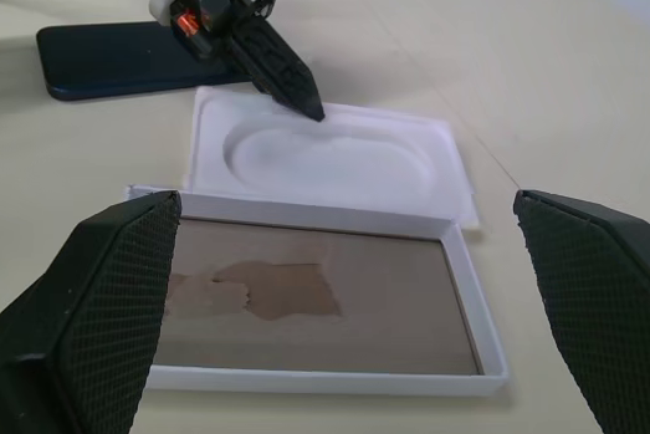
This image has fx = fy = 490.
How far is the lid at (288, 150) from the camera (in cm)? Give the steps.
Physical size ≈ 17.7 cm
Edge pixels: (193, 138), (465, 174)
Size in pixels = √((465 − 193)² + (174 − 138)²) = 274 px
Distance = focal length × physical size / size in pixels = 490 × 17.7 / 274 = 31.7 cm
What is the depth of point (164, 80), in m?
0.330
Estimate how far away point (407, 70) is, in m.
0.413
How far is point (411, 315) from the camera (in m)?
0.237
